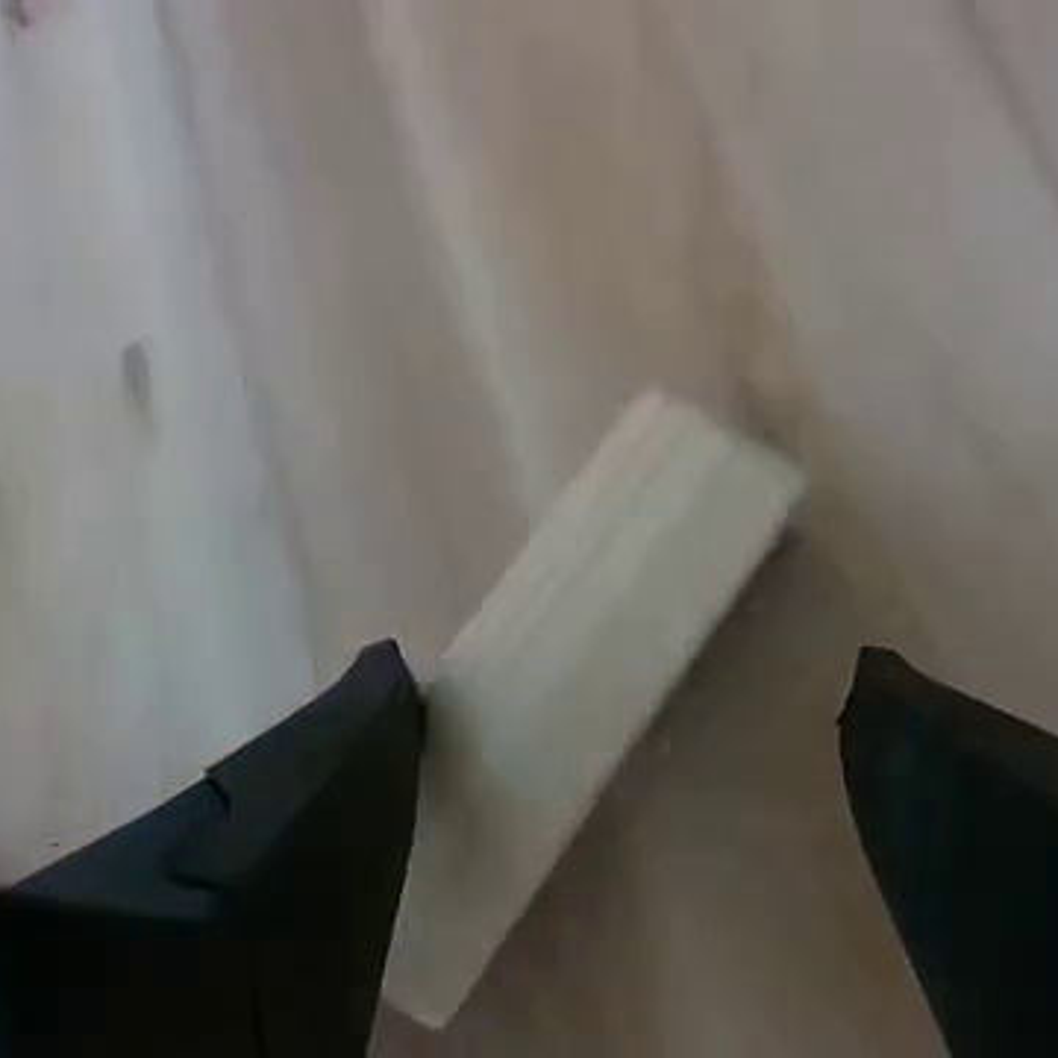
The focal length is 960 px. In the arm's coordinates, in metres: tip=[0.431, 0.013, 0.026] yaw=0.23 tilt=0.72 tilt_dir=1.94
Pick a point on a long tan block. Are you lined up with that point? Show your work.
Long tan block: at (589, 636)
Where the gripper would land, going straight down: (625, 703)
Gap right in the image ~ -0.004 m
Gap up in the image ~ 0.008 m
Image right, in the arm's axes = (cos(yaw), sin(yaw)) = (cos(0.23), sin(0.23)) = (0.974, 0.228)
Image up, in the arm's axes = (-sin(yaw), cos(yaw)) = (-0.228, 0.974)
Move = gap right * image right + gap up * image up = -0.004 * (0.974, 0.228) + 0.008 * (-0.228, 0.974) = (-0.006, 0.007) m
Target = tip + move = (0.431, 0.013) + (-0.006, 0.007) = (0.425, 0.020) m
Distance to move = sqrt((-0.006)**2 + 0.007**2) = 0.009 m
Lined up (within 0.02 m)? 0.009 < 0.02, so yes
